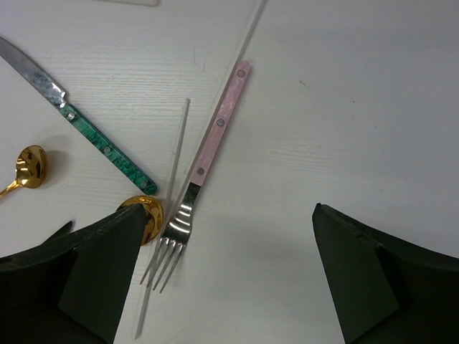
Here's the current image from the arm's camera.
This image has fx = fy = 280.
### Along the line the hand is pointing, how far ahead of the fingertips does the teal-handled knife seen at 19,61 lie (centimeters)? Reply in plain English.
Depth-wise, along the approach, the teal-handled knife seen at 19,61 lies in front of the fingers by 16.7cm.

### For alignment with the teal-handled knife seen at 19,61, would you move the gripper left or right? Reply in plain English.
With the gripper as reference, the teal-handled knife seen at 19,61 sits to the left.

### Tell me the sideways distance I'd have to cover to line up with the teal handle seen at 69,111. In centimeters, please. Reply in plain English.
The off-center distance of the teal handle seen at 69,111 from the gripper centerline is 14.6cm to the left.

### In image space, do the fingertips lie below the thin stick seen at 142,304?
No.

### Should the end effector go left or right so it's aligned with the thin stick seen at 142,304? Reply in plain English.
Relative to my fingers, the thin stick seen at 142,304 is on my left.

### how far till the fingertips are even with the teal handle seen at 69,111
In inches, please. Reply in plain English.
Moving straight along its axis, the tool tip reaches the level of the teal handle seen at 69,111 after 5.0in.

